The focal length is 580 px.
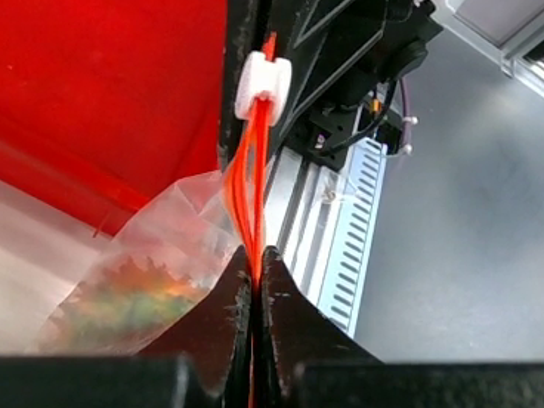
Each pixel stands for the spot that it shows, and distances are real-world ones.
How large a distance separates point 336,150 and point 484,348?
236 mm

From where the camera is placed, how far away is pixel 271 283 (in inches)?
4.62

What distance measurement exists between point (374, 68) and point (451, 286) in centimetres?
22.4

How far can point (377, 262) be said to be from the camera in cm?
53.5

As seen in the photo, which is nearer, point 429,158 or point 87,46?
point 87,46

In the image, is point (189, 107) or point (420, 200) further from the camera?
point (420, 200)

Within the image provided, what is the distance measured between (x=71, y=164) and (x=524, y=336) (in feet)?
1.565

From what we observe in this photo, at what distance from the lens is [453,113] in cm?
71.3

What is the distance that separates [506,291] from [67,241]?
0.445 meters

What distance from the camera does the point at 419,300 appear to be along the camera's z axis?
53.9 cm

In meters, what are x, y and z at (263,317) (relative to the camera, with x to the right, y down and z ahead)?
(-0.002, 0.019, 0.100)

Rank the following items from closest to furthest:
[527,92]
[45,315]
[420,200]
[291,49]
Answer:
1. [291,49]
2. [45,315]
3. [420,200]
4. [527,92]

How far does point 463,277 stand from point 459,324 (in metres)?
0.055

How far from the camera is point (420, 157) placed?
0.639 metres

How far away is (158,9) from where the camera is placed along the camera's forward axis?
0.536 m

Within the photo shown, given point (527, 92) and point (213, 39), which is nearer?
point (213, 39)

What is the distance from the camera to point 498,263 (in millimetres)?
624

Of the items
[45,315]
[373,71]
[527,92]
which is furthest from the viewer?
[527,92]

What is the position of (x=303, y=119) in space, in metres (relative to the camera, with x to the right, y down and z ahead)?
(0.029, -0.083, 0.557)

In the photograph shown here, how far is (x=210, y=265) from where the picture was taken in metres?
0.168

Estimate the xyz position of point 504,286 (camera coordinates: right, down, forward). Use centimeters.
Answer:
(24.4, 8.5, 61.2)

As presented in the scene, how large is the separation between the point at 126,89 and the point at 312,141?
179 millimetres

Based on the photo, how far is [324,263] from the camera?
1.649 feet
